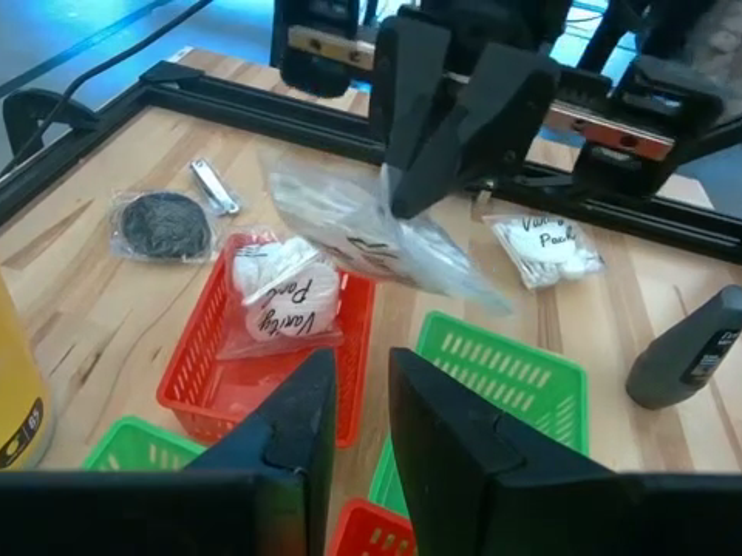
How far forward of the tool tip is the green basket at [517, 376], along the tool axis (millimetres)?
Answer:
213 mm forward.
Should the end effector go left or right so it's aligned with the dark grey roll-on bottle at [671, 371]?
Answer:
Easy: right.
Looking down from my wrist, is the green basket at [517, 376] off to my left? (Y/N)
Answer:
N
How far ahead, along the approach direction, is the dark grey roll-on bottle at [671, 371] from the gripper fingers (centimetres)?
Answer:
Approx. 22.0 cm.
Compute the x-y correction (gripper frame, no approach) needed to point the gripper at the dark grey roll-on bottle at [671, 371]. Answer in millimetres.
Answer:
Shift 241 mm right and 128 mm down.
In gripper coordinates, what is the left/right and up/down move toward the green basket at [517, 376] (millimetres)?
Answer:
The gripper should go 126 mm right and 127 mm down.
